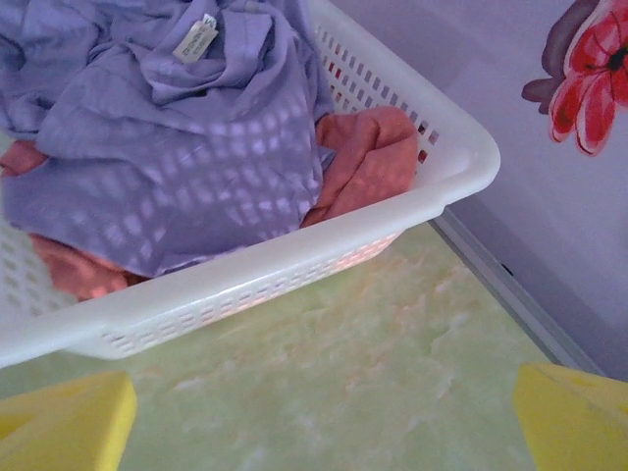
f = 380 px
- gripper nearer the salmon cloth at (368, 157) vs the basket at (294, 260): The basket
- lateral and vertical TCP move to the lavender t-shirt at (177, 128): Left by 85 millimetres, up by 36 millimetres
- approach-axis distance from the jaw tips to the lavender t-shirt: 164 millimetres
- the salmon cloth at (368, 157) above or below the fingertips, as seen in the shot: Above
